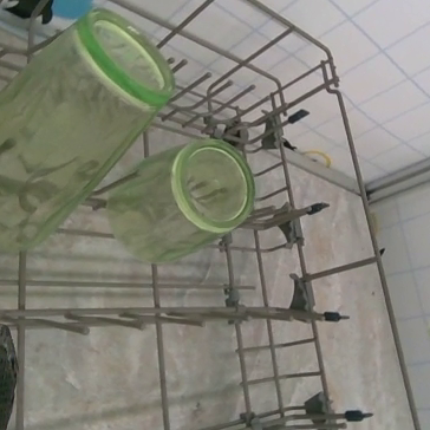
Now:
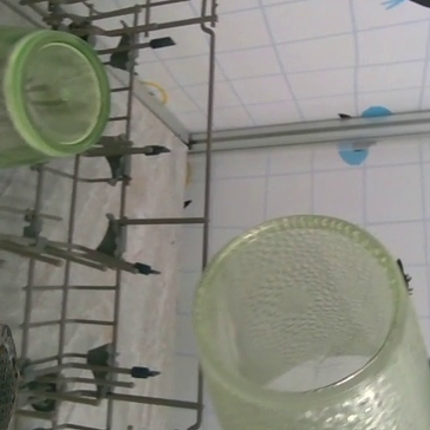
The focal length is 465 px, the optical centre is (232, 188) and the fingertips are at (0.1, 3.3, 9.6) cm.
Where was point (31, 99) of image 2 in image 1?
[195, 196]
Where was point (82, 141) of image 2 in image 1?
[238, 215]
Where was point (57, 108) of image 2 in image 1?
[216, 196]
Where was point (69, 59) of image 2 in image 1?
[213, 157]
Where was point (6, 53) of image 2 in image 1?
[169, 168]
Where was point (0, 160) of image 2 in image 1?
[187, 246]
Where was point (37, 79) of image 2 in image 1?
[195, 180]
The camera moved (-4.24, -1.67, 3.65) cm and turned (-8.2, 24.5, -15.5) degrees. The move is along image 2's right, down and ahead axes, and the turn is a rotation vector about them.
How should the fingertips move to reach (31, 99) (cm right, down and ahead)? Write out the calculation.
Same point in image 1: (195, 196)
Lens distortion: small
Without the rotation = (195, 196) rotated by (8.2, -24.5, 15.5) degrees = (-16, 84)
Parallax in x = -16 - 31 = -47 px
Pixels from centre = -16 - 232 = -248 px
Depth = (focal length * move right - pixels from centre * move ahead) / parallax = (465 * (-4.24) - (-248) * 3.65) / (-47) = (-1971.6 - (-905.2)) / (-47) = -1066.4 / (-47) = 22.7 cm
Right of the camera ≈ -9.9 cm
Down from the camera ≈ -4.4 cm
Offset = (right, down, depth) - fingertips = (-9.9, -4.4, 22.7) - (0.1, 3.3, 9.6) = (-10.0, -7.7, 13.1) cm
Between the fingers? no
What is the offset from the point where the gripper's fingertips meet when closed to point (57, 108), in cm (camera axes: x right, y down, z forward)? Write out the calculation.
Same point in image 1: (216, 196)
Lens distortion: small
Without the rotation = (216, 196) rotated by (8.2, -24.5, 15.5) degrees = (10, 91)
Parallax in x = 10 - 57 = -47 px
Pixels from centre = 10 - 232 = -222 px
Depth = (focal length * move right - pixels from centre * move ahead) / parallax = (465 * (-4.24) - (-222) * 3.65) / (-47) = (-1971.6 - (-810.3)) / (-47) = -1161.3 / (-47) = 24.7 cm
Right of the camera = (x - centre x) * depth / focal length = (57 - 232) * 24.7 / 465 = -9.3 cm
Down from the camera = (y - centre y) * depth / focal length = (108 - 188) * 24.7 / 465 = -4.2 cm
Offset = (right, down, depth) - fingertips = (-9.3, -4.2, 24.7) - (0.1, 3.3, 9.6) = (-9.4, -7.5, 15.1) cm
Between the fingers? no
